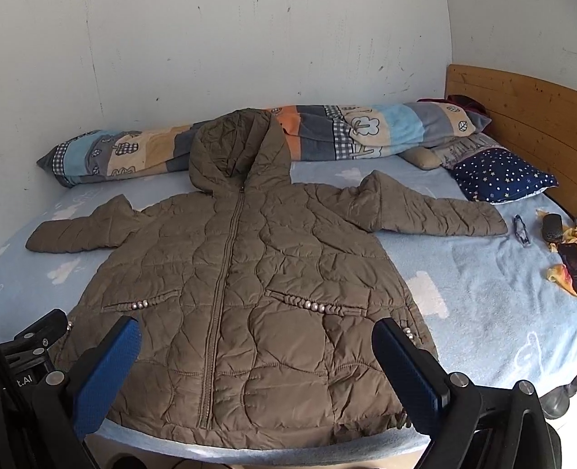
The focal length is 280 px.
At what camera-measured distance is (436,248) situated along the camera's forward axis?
1.600 ft

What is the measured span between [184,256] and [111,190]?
644 mm

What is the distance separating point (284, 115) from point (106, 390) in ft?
3.223

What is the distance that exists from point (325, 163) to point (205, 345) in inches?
29.61

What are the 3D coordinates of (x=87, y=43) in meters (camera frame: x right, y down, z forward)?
(-1.026, -1.037, 0.922)

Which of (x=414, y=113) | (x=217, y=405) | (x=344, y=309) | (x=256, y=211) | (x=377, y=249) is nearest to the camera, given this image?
(x=217, y=405)

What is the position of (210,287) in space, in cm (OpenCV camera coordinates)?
(-11.0, 7.5, 37.8)

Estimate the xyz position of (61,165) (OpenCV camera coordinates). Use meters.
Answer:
(-0.885, -0.278, 0.804)

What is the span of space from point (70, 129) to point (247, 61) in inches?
35.71

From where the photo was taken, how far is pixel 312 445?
0.239m

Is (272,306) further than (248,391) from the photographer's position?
Yes

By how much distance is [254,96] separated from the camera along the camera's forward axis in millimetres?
1215

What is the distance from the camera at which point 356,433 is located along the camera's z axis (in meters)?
0.242

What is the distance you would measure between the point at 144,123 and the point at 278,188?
1031 mm

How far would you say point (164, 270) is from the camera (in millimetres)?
414

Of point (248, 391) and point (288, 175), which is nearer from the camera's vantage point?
point (248, 391)

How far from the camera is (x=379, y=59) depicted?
1.124 m

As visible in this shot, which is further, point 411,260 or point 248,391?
point 411,260

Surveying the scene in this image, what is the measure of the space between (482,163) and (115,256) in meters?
1.000

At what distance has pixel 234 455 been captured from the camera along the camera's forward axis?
0.816 feet

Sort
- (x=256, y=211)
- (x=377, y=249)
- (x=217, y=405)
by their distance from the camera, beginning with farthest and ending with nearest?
1. (x=256, y=211)
2. (x=377, y=249)
3. (x=217, y=405)

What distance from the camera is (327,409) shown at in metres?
0.242

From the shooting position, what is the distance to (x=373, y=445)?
0.803ft
